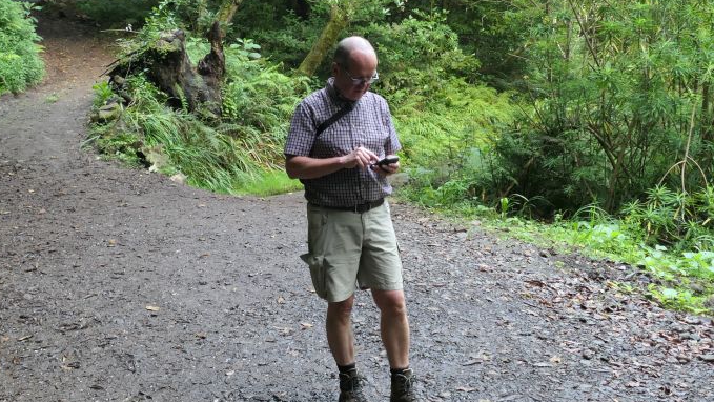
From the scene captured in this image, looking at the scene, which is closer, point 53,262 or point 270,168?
point 53,262

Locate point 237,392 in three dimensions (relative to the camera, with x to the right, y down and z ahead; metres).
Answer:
(-0.66, 1.04, 3.83)

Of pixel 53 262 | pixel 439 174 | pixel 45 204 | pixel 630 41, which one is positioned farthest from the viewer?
pixel 439 174

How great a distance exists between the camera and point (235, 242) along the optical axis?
6634 mm

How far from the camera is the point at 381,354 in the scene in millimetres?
4374

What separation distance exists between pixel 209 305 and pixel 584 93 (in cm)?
562

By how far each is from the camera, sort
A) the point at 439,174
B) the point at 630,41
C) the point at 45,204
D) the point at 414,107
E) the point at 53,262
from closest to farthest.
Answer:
the point at 53,262
the point at 45,204
the point at 630,41
the point at 439,174
the point at 414,107

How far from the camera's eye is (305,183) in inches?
133

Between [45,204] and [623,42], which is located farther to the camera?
[623,42]

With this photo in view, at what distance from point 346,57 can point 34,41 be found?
15.3 m

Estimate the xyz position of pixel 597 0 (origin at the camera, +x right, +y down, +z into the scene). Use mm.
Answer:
(2926, -2466, 8845)

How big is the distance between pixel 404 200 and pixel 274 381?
248 inches

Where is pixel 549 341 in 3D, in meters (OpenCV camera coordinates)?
(1.24, 0.91, 4.77)

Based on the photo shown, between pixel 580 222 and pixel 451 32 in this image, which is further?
pixel 451 32

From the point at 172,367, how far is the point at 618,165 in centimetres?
656

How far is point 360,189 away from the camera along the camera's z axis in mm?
3229

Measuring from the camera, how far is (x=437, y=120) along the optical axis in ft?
48.0

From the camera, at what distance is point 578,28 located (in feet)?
31.4

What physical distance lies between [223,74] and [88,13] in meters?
13.6

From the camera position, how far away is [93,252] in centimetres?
599

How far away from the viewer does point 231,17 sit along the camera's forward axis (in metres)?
16.6

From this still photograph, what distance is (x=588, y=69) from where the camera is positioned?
8.87 metres

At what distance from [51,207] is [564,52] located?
6719 mm
